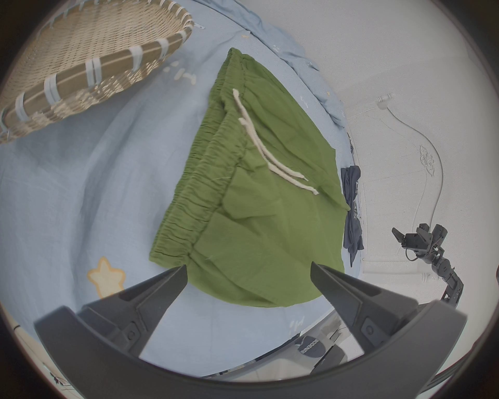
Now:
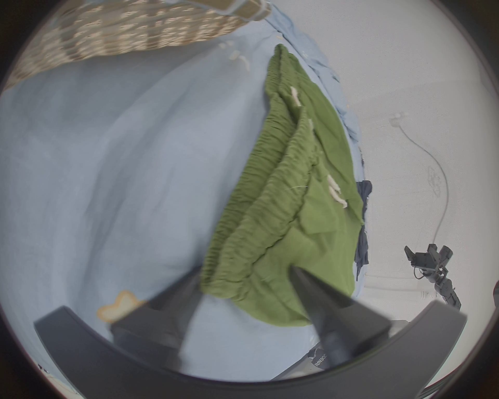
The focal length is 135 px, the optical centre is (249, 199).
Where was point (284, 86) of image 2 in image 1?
[225, 90]
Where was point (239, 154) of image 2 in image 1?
[178, 160]
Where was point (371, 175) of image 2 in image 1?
[362, 160]
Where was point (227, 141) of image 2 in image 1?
[167, 152]
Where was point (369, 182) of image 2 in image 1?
[357, 167]
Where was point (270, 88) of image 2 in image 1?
[212, 95]
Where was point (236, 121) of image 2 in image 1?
[176, 134]
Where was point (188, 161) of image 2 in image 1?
[138, 172]
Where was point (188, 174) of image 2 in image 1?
[138, 181]
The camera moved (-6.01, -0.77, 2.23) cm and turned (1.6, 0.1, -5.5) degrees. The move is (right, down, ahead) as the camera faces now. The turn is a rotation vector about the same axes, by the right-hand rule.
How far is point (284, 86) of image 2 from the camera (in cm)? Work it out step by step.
Same point in image 1: (225, 90)
Lens distortion: too large to triangulate
Depth: about 13.0 cm
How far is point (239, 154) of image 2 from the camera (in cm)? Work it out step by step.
Same point in image 1: (178, 160)
Lens distortion: too large to triangulate
Depth: about 10.2 cm
